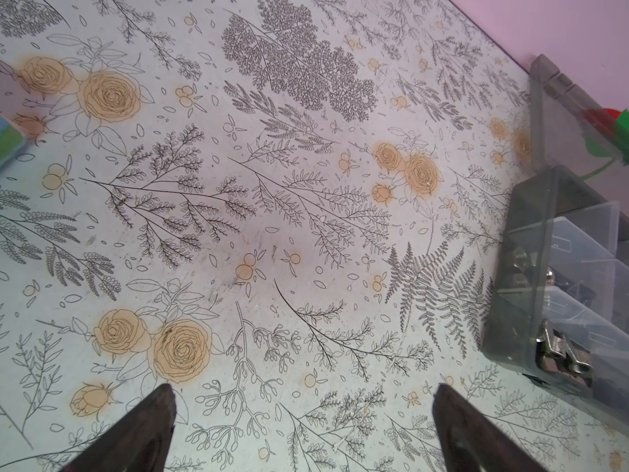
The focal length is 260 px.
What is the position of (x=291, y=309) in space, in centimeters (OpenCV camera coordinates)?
(-1.9, 5.5, 21.0)

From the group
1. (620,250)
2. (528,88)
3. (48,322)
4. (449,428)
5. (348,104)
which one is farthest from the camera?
(528,88)

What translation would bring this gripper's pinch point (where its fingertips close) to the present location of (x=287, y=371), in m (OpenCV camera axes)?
(-0.017, 0.043, 0.107)

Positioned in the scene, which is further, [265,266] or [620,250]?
[620,250]

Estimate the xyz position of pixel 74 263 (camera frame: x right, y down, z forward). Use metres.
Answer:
(-0.159, 0.017, 0.170)

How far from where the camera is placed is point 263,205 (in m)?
0.220

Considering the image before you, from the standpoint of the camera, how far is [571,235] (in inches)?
10.26

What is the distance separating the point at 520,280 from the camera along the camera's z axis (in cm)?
25.5

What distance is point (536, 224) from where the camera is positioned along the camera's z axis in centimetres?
26.7

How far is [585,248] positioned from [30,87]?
0.483 m

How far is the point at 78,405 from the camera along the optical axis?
15.5 centimetres

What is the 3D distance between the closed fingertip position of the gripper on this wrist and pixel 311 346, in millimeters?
120

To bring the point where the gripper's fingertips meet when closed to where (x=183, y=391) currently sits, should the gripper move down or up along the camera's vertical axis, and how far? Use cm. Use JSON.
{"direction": "down", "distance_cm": 4.5}

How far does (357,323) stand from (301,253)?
0.245 ft

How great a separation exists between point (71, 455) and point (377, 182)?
0.960 feet

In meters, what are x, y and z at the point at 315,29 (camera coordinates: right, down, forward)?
(0.000, -0.195, 0.277)

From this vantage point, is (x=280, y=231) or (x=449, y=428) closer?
(x=449, y=428)

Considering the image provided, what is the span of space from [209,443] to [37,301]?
14.0 cm

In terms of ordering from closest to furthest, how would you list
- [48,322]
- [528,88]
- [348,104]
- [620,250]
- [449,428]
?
[449,428] < [48,322] < [348,104] < [620,250] < [528,88]

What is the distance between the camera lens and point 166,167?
7.93 inches

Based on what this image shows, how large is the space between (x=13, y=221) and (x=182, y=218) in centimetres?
9.9

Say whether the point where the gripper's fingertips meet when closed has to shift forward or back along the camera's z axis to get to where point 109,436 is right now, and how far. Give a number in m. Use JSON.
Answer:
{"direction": "back", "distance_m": 0.024}

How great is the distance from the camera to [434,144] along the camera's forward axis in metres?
0.299

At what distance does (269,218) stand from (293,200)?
0.086ft

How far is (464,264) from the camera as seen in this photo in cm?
27.8

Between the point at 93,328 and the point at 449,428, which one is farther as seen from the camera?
the point at 93,328

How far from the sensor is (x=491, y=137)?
0.333 metres
